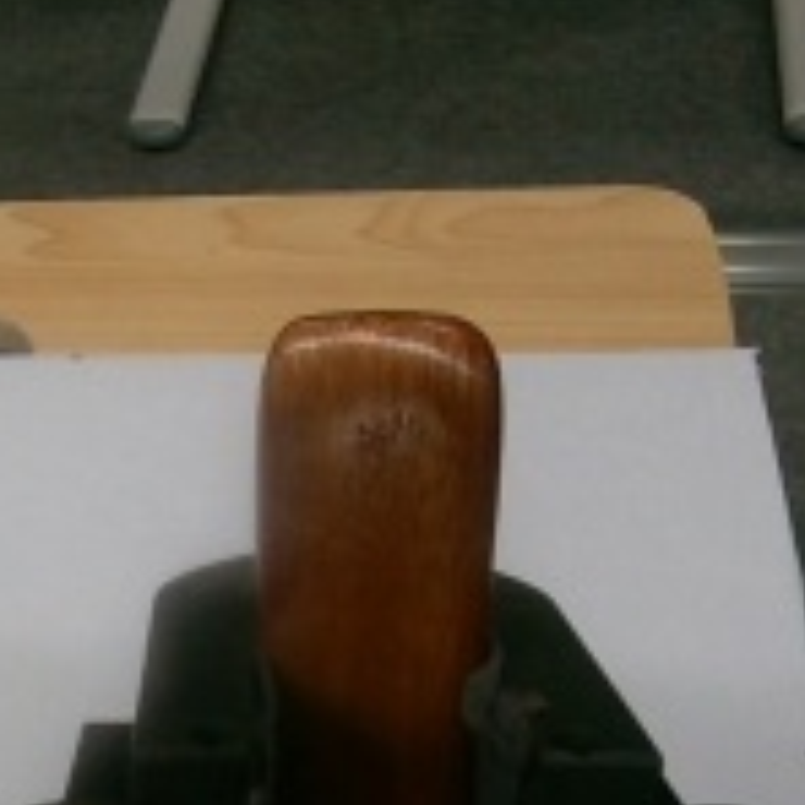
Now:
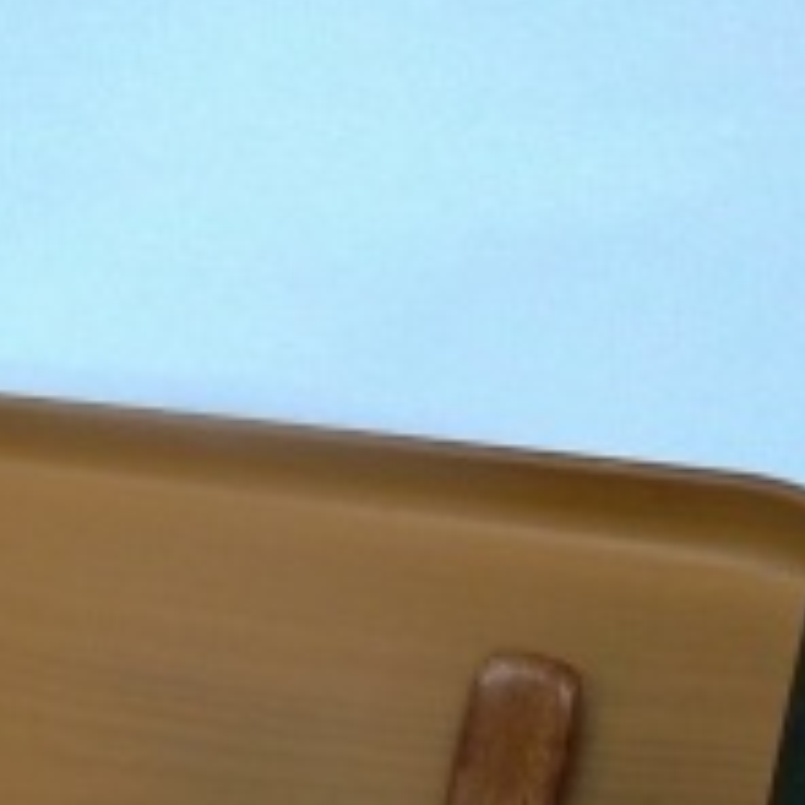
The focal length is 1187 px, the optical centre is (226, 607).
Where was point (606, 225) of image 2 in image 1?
out of view
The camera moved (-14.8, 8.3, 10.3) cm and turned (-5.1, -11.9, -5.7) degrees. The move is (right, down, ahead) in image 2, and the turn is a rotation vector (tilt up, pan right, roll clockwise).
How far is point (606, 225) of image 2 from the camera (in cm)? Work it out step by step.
Match in image 1: out of view, so can't triangulate
Estimated depth ≈ 22.7 cm
